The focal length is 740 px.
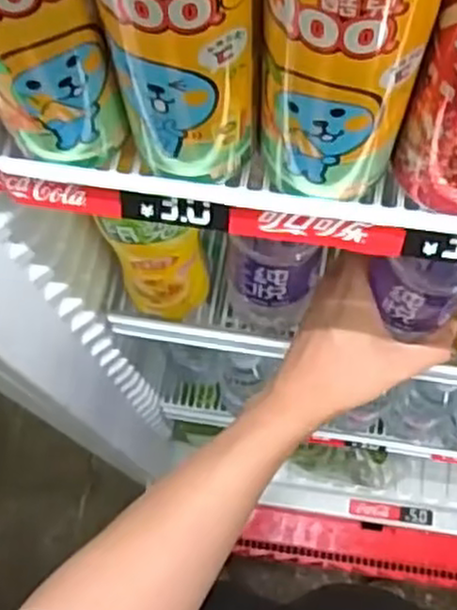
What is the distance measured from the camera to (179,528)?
0.441 meters

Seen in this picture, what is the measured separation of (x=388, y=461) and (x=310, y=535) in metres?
0.300

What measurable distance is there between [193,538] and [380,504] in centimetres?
79.7

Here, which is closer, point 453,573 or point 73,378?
point 73,378

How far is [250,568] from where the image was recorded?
4.778 ft

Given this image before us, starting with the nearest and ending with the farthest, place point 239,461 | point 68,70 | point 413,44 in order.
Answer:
point 413,44, point 68,70, point 239,461

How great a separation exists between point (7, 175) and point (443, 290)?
256 mm

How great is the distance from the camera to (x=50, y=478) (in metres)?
1.653

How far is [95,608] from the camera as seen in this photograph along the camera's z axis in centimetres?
40.5

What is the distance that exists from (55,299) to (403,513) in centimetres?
85.0

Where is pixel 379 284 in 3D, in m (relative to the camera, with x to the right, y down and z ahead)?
(0.098, -0.013, 0.474)

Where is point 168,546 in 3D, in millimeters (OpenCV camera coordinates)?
(-35, 141, 434)

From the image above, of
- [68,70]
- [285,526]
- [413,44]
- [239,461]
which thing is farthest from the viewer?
[285,526]

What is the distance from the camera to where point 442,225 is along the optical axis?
1.044 ft

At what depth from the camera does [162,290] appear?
0.514 metres

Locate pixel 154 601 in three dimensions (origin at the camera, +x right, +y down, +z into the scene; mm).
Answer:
(-41, 167, 420)

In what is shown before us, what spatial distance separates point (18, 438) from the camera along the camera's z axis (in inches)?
64.57

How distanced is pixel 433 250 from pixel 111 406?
1.531ft

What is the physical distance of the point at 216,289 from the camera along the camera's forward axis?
569mm

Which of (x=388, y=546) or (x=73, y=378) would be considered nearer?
(x=73, y=378)

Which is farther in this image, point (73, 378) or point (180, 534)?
point (73, 378)

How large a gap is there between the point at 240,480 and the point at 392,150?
9.47 inches

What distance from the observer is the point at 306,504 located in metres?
1.176
